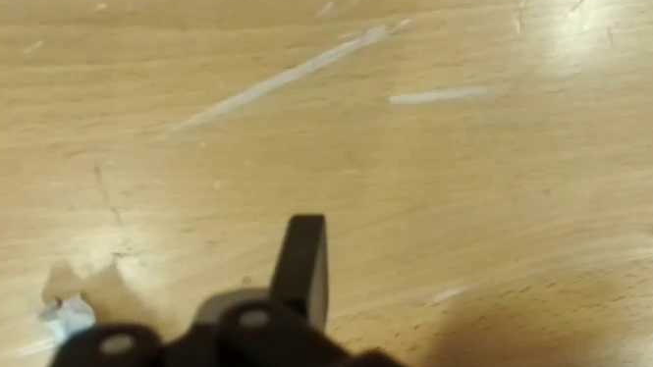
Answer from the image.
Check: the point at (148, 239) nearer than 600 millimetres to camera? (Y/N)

Y

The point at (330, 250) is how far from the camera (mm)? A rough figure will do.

258

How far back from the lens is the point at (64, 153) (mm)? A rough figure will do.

233

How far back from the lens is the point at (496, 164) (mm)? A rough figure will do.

248

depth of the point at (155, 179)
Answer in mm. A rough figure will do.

239

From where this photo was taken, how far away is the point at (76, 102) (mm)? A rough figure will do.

226

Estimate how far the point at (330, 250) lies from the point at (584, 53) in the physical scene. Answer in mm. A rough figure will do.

110

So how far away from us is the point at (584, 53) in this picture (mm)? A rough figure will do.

232

